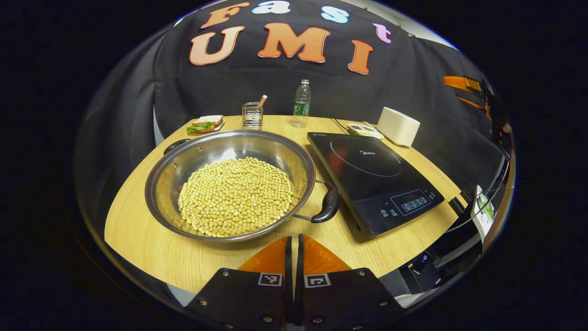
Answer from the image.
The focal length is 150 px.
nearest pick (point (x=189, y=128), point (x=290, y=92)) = point (x=189, y=128)
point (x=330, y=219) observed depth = 24 cm
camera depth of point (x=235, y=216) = 21 cm
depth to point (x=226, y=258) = 16 cm
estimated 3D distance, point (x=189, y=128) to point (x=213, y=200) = 39 cm
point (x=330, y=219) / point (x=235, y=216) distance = 16 cm
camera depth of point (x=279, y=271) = 8 cm
